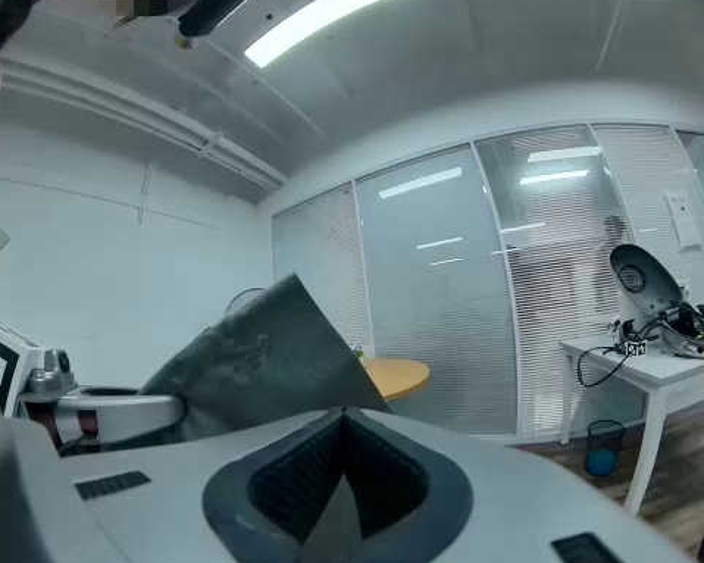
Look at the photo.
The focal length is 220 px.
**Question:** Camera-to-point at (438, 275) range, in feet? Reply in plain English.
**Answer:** Close to 5.4 ft.

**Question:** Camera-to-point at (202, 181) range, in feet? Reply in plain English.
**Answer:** Close to 6.5 ft.

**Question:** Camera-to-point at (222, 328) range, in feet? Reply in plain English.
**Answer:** Close to 0.6 ft.

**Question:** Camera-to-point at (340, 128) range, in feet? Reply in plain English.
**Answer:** Close to 7.2 ft.

